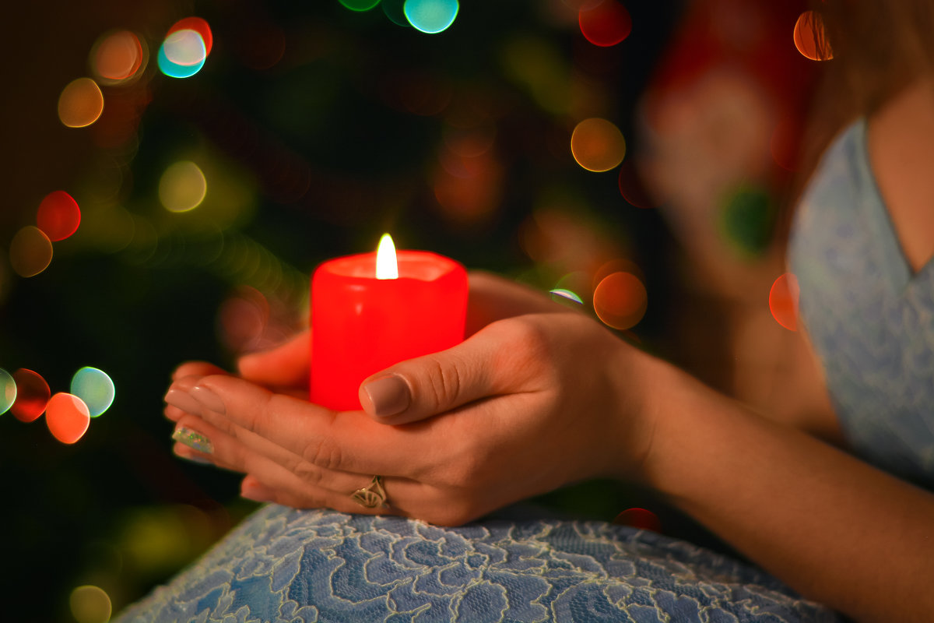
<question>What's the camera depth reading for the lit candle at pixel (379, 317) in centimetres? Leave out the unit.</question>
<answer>25.8</answer>
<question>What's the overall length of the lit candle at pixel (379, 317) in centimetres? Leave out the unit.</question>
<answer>6.3</answer>
